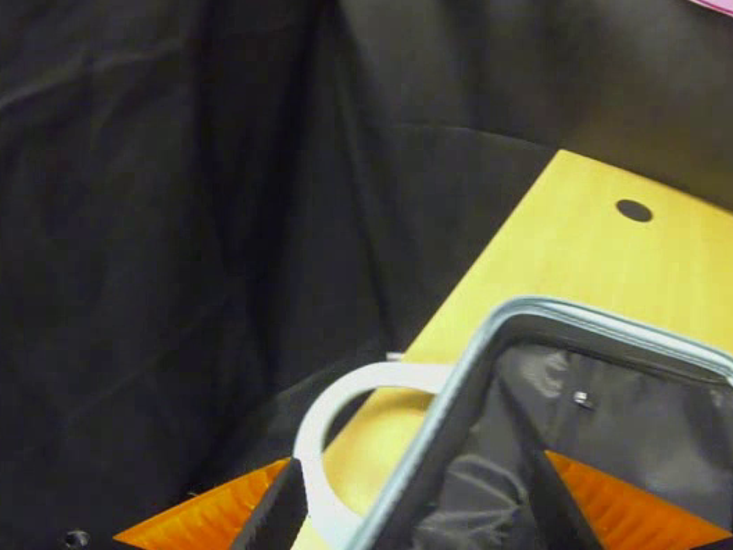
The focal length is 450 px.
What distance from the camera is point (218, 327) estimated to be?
59.2cm

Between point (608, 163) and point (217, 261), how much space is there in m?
0.588

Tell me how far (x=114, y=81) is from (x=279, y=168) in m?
0.306

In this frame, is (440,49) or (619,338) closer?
(619,338)

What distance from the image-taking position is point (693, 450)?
0.681 feet

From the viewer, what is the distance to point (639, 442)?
22.5 centimetres

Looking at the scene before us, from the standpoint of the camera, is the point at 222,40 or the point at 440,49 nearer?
the point at 222,40

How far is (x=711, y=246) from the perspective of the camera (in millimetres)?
444

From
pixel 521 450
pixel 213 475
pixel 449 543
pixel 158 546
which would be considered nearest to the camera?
pixel 158 546

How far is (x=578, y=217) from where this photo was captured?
0.493 metres

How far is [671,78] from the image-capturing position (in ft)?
1.441

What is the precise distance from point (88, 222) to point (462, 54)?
56.9 centimetres

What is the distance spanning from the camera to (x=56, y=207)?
1.049 ft

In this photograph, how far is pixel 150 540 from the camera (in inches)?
3.00

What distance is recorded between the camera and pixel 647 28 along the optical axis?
41.0 cm

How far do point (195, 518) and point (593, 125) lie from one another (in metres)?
0.687

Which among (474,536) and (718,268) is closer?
(474,536)

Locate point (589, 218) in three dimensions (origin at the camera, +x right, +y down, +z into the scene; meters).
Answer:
(0.270, -0.080, 0.490)

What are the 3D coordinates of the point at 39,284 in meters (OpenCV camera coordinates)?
(-0.308, 0.008, 0.333)

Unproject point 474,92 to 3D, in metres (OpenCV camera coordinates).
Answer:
(0.161, -0.328, 0.631)

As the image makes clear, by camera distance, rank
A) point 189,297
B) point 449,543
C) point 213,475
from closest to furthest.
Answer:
1. point 449,543
2. point 189,297
3. point 213,475

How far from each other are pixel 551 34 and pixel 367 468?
2.068 ft

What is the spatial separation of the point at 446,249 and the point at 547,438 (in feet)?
2.079
